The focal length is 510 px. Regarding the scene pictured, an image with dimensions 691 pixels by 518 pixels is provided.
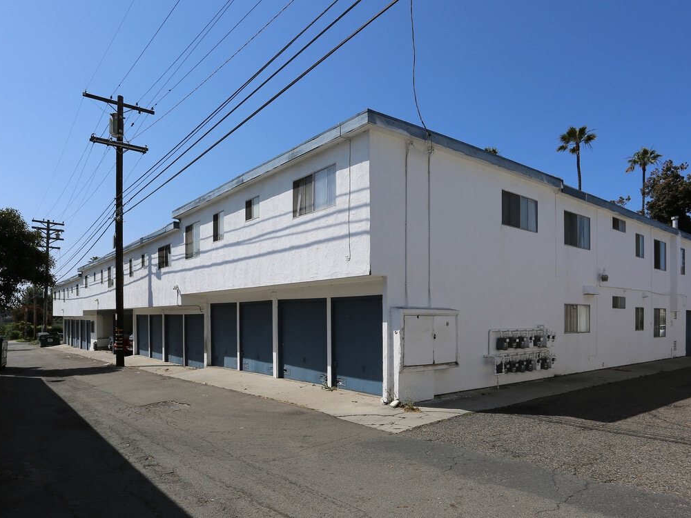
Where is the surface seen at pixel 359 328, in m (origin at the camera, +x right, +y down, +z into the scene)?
(0.33, 1.65, 12.00)

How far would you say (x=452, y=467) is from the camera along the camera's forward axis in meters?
6.35

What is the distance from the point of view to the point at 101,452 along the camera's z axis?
24.2 ft

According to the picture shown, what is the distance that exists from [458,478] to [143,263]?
2166 centimetres

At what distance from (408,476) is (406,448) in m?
1.28

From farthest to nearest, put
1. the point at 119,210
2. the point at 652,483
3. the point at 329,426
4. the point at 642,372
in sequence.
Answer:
the point at 119,210
the point at 642,372
the point at 329,426
the point at 652,483

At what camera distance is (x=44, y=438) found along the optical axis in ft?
27.8

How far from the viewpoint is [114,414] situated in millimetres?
10449

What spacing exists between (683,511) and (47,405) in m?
12.4

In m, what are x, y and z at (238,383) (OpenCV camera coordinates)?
(-3.06, 3.58, 14.62)

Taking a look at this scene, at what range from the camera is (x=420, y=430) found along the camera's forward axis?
27.4 feet

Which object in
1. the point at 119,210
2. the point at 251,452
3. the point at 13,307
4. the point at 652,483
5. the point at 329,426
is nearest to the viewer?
the point at 652,483

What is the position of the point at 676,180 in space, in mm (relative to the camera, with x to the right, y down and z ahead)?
(20580, -4902, 30763)

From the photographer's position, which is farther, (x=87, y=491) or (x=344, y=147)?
(x=344, y=147)

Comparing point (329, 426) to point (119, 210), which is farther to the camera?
point (119, 210)

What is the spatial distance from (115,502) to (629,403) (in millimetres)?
9947

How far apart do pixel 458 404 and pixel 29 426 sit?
8.20 metres

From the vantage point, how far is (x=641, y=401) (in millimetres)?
10890

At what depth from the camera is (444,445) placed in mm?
7410

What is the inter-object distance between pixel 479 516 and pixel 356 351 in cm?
733

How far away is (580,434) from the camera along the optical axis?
25.7ft

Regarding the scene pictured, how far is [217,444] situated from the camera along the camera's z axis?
770cm

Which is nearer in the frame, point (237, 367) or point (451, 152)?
point (451, 152)
